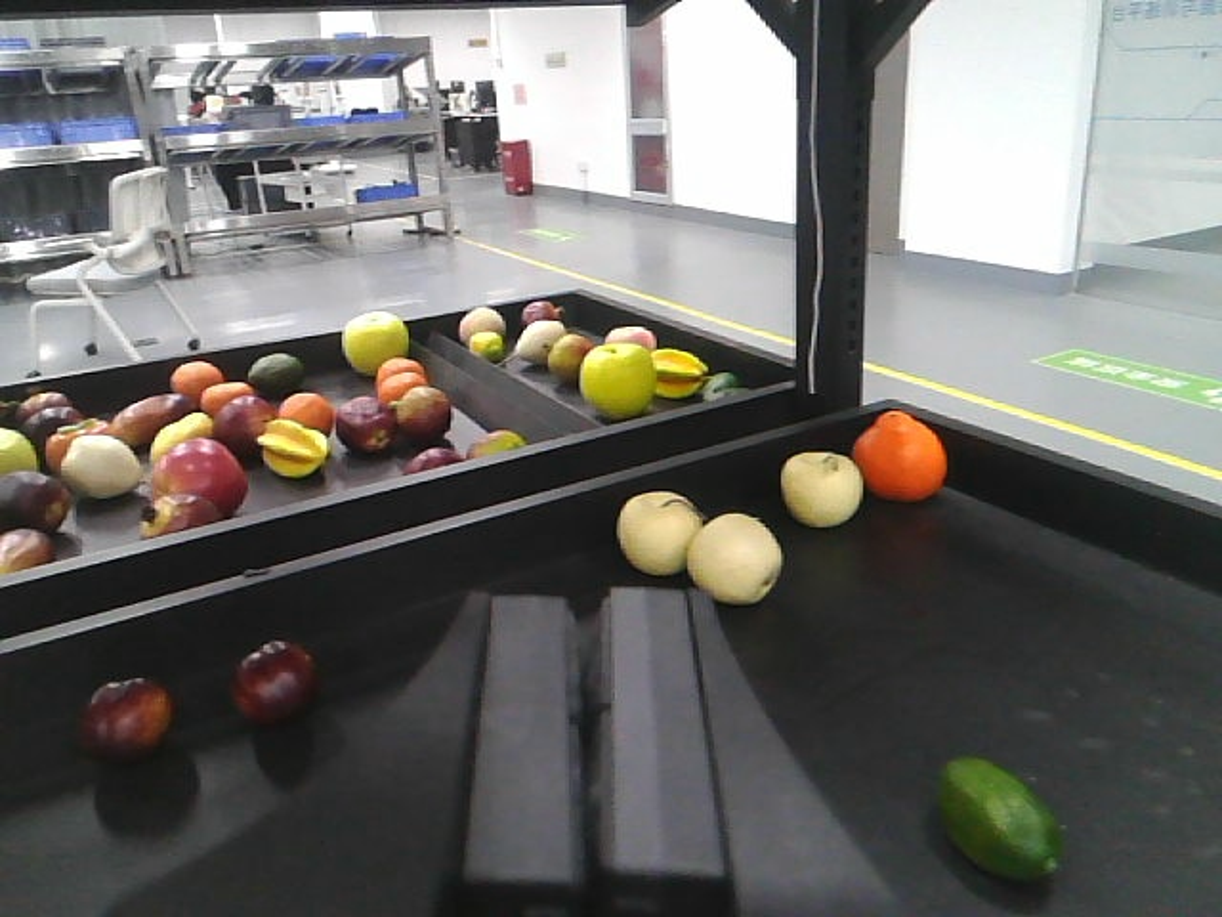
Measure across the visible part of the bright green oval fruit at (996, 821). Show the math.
True size ≈ 5.4 cm
Edges: (964, 854), (1029, 789)
Apparent size = sqrt((1029 - 964)^2 + (854 - 789)^2) = 92 px
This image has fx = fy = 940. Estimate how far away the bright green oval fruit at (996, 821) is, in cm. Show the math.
Distance = focal length * true size / apparent size = 940 * 5.4 / 92 = 55.2 cm
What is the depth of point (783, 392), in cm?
117.8
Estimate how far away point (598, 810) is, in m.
0.081
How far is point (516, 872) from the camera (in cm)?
7.5
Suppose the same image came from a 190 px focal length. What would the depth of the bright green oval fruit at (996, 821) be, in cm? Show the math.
Distance = focal length * true size / apparent size = 190 * 5.4 / 92 = 11.2 cm
